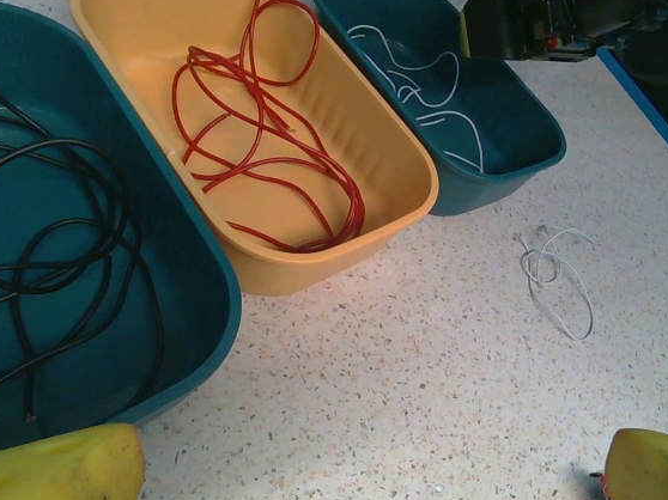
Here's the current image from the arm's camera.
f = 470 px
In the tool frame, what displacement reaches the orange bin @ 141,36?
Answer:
Left by 169 millimetres, up by 79 millimetres, forward by 306 millimetres
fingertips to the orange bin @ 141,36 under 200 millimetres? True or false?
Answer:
False
